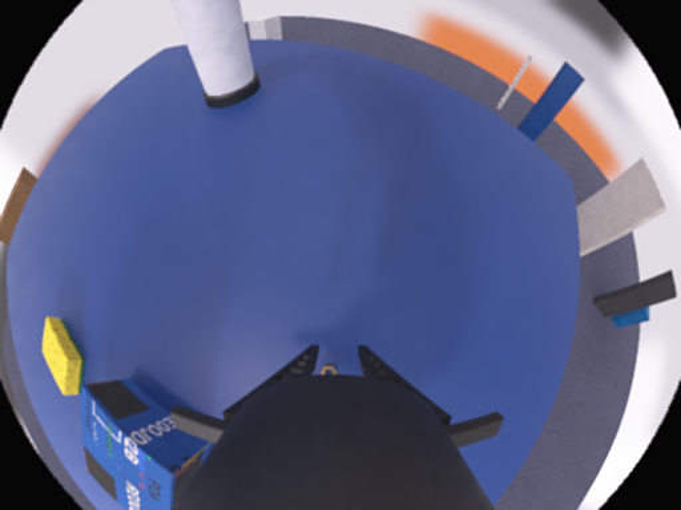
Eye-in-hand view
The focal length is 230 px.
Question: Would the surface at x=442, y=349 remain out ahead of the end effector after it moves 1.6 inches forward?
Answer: no

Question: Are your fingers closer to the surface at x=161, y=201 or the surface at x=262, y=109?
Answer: the surface at x=161, y=201

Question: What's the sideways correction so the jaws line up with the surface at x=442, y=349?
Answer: right: 3.4 inches

